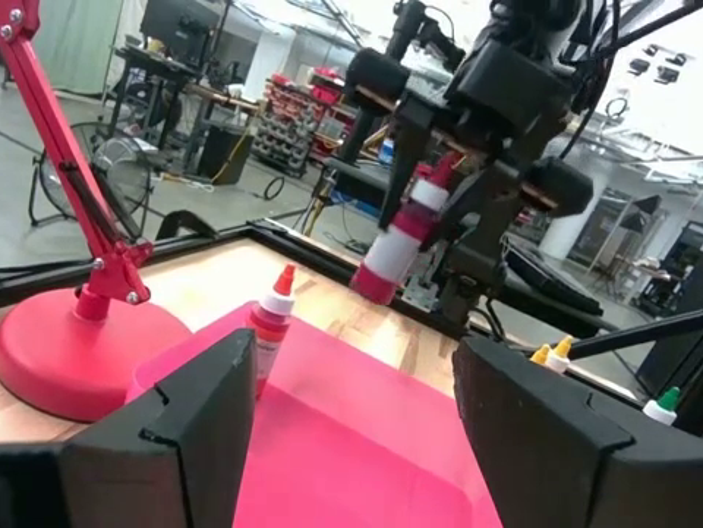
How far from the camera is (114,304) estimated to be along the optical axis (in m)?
0.41

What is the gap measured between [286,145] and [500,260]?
3.66 m

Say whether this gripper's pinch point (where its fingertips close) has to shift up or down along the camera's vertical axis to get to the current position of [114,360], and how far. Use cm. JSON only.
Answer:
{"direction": "down", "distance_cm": 5.3}

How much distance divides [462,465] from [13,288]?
41.9cm

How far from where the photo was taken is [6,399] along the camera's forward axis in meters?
0.30

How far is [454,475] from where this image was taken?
1.359 ft

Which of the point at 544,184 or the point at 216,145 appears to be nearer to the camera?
the point at 544,184

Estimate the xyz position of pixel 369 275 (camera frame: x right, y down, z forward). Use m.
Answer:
(0.013, 0.008, 0.355)

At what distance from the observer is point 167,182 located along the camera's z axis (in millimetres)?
3350

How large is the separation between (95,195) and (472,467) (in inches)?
14.99

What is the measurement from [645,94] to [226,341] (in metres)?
4.83

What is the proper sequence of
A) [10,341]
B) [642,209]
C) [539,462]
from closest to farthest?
[539,462] < [10,341] < [642,209]

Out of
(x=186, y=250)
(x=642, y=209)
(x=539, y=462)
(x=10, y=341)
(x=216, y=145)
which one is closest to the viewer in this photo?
(x=539, y=462)

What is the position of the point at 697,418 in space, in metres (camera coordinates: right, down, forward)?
(0.496, 0.222, 0.709)

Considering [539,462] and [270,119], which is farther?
[270,119]

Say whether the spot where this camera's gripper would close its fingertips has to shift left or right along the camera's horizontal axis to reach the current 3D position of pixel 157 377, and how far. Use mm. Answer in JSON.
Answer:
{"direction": "left", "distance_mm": 125}

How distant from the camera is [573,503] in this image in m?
0.07

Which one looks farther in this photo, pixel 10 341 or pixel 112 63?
pixel 112 63

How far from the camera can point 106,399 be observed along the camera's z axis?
0.32 meters

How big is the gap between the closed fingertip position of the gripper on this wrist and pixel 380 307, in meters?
0.68

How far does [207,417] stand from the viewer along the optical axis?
0.07 meters

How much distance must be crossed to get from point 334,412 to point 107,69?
436.9 cm

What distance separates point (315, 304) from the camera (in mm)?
695

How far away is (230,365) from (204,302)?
0.51m

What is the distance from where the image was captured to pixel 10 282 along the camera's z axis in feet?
1.30

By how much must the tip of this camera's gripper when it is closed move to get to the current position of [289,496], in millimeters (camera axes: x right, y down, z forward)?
(-46, 144, 219)

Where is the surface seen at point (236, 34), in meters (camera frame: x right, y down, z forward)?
(-1.065, -2.113, 4.308)
